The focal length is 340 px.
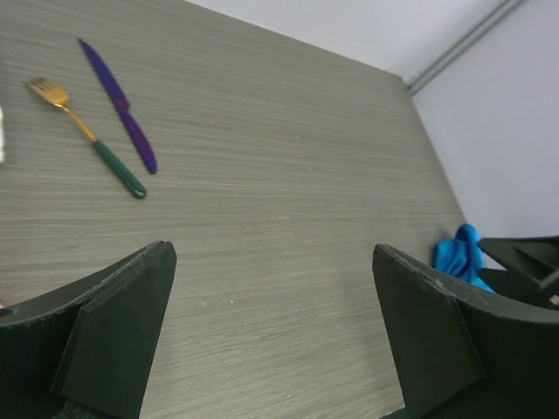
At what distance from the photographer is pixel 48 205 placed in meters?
0.347

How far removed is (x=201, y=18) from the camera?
0.599m

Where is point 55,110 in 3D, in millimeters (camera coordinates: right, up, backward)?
(-261, 117, -394)

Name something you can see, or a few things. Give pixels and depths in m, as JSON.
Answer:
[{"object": "green-handled fork", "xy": [114, 167], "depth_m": 0.390}, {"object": "purple knife", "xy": [118, 105], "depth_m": 0.434}]

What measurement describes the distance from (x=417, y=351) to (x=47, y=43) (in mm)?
529

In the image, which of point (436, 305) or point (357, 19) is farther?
point (357, 19)

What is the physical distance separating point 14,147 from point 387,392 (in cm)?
53.5

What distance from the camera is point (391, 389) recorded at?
465 millimetres

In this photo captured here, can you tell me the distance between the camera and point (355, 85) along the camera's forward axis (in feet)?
2.528

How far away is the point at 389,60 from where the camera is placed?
0.849m

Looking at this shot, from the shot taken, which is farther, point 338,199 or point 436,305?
point 338,199

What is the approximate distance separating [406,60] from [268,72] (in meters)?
0.433

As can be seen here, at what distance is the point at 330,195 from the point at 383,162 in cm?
19.2

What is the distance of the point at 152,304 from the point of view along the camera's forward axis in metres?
0.125

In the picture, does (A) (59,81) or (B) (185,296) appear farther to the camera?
(A) (59,81)

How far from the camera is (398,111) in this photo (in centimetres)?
82.5

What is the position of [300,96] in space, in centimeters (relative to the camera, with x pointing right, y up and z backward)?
(3.7, 21.7, -64.6)

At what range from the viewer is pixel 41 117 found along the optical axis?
382 millimetres
